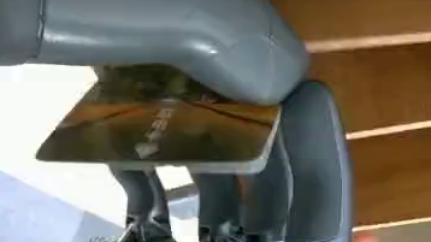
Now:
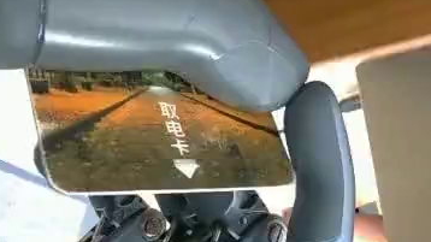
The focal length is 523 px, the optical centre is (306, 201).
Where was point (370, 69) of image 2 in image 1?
hidden
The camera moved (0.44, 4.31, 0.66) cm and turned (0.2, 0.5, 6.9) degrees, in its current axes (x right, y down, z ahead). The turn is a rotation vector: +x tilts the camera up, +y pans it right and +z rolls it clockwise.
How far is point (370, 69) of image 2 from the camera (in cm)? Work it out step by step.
In image 1: hidden, so can't triangulate
Depth ≈ 36.9 cm
